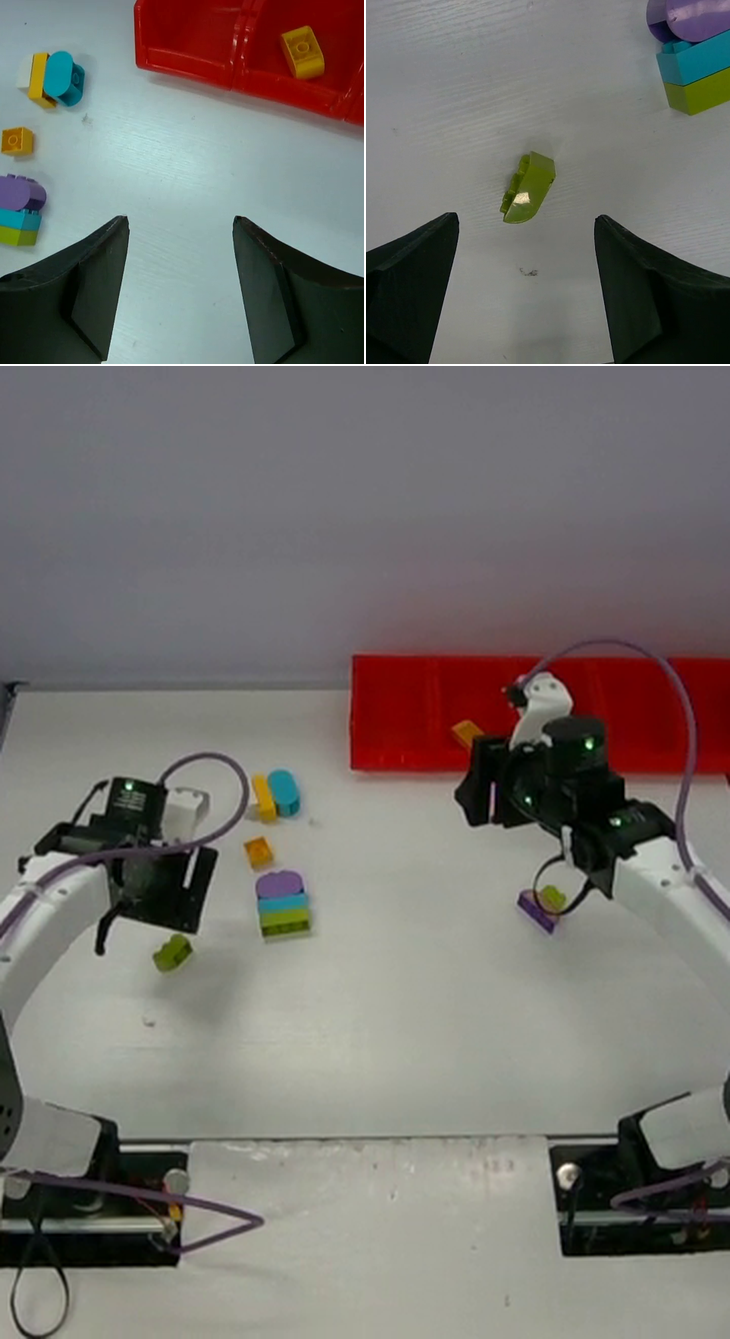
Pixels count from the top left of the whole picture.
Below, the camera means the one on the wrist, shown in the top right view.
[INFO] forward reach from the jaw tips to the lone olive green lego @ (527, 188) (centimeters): 4.3
